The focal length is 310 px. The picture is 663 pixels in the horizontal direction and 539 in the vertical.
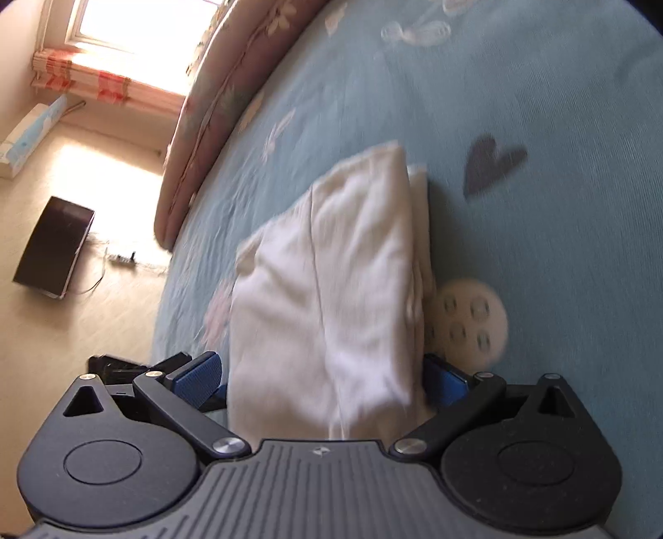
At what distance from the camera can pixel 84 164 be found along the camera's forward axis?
1856mm

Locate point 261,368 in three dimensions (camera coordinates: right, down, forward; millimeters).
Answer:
(-38, 54, 193)

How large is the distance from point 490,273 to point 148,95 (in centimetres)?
290.5

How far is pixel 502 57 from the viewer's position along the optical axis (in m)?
0.127

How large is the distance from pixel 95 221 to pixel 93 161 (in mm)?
637

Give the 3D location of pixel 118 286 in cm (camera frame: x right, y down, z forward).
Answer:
(-138.1, 0.9, 179.1)

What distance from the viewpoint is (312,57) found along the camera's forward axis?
1.481 ft

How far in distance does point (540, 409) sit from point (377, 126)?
0.756ft

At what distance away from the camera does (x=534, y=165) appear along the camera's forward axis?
4.30 inches

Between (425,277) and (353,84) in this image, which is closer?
(425,277)

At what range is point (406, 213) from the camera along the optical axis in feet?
0.478

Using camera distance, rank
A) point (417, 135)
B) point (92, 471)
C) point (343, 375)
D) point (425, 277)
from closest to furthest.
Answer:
point (92, 471)
point (343, 375)
point (425, 277)
point (417, 135)

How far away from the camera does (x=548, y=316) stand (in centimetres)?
9.7

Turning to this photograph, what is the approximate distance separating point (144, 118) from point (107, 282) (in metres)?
1.609

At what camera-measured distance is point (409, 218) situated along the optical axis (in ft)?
0.476

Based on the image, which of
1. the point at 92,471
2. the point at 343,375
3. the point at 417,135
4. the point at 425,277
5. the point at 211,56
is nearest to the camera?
the point at 92,471

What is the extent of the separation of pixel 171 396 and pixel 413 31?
33.7 cm

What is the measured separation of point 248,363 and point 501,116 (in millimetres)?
224

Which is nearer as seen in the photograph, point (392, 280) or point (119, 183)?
point (392, 280)

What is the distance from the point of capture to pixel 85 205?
5.644ft

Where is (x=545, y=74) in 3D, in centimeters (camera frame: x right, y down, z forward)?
(12.0, -11.3, 10.2)

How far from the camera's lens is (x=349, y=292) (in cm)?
15.9

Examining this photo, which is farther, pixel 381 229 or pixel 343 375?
pixel 381 229
